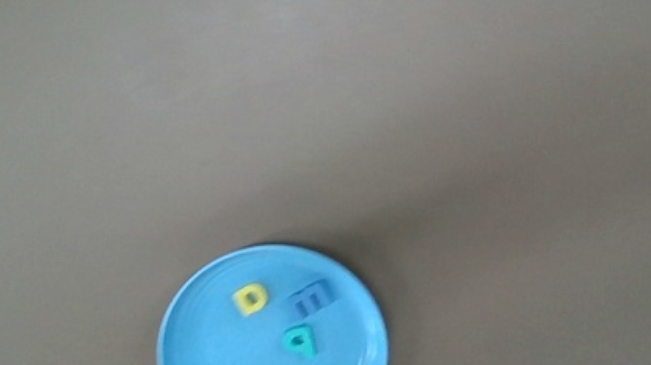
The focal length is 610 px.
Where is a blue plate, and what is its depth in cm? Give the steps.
Pixel: (273, 336)
Edge pixels: (157, 351), (386, 351)
Size in pixels = 386 - 157 = 229 px
True size ≈ 19.7 cm
Distance = focal length · true size / size in pixels = 610 · 19.7 / 229 = 52.5 cm
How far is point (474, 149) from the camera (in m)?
0.532
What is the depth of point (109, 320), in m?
0.538
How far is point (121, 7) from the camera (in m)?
0.496
